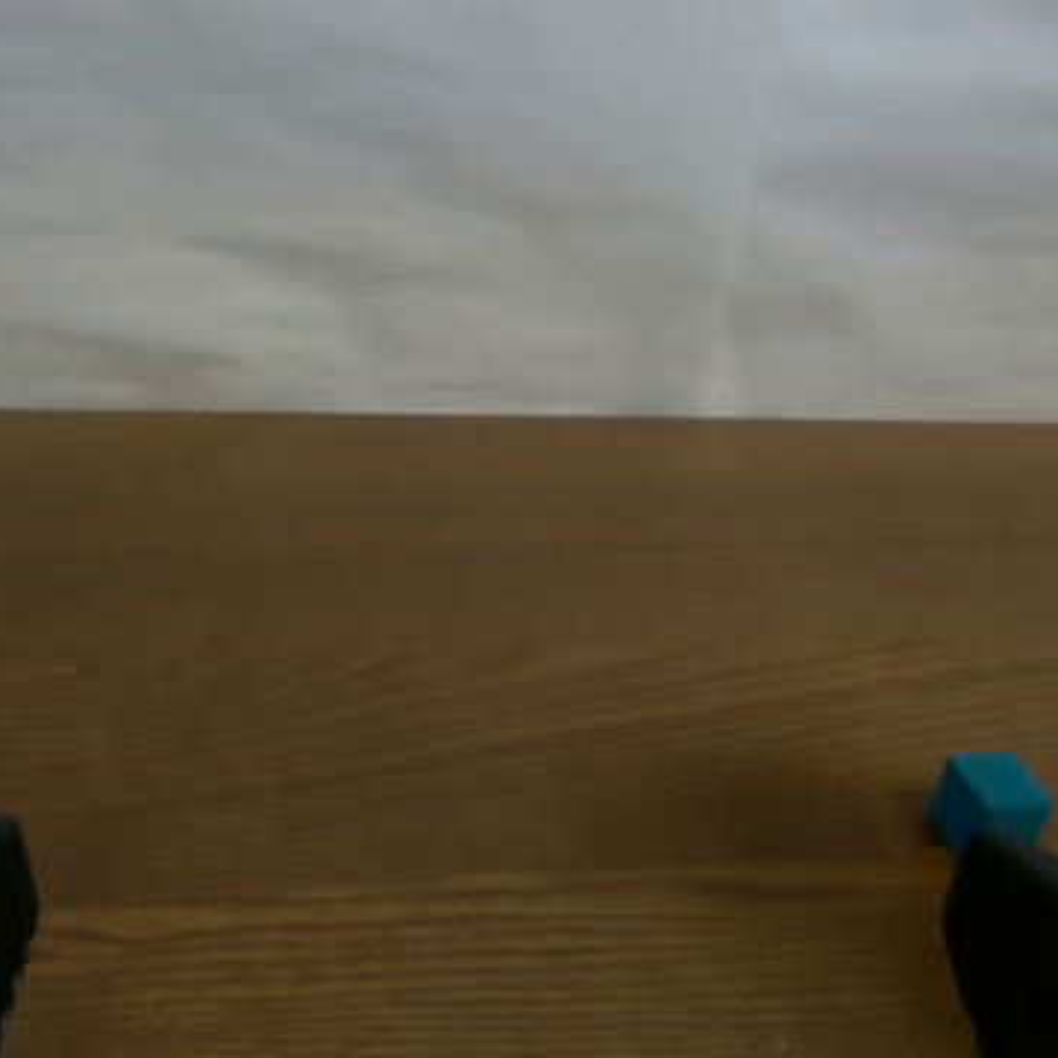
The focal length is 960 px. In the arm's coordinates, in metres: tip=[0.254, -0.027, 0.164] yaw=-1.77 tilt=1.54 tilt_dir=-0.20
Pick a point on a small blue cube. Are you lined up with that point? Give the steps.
Small blue cube: at (991, 797)
Spot straight below the gripper: below the picture
Error right in the picture ≈ 0.175 m
Error up in the picture ≈ 0.183 m
Picture right, in the arm's axes = (cos(yaw), sin(yaw)) = (cos(-1.77), sin(-1.77)) = (-0.198, -0.980)
Picture up, in the arm's axes = (-sin(yaw), cos(yaw)) = (0.980, -0.198)
Move = error right × picture right + error up × picture up = 0.175 × (-0.198, -0.980) + 0.183 × (0.980, -0.198) = (0.145, -0.208) m
Target = tip + move = (0.254, -0.027) + (0.145, -0.208) = (0.399, -0.235) m
Distance to move = √(0.145² + (-0.208)²) = 0.254 m
Lined up (within 0.02 m)? 0.254 ≥ 0.02, so no
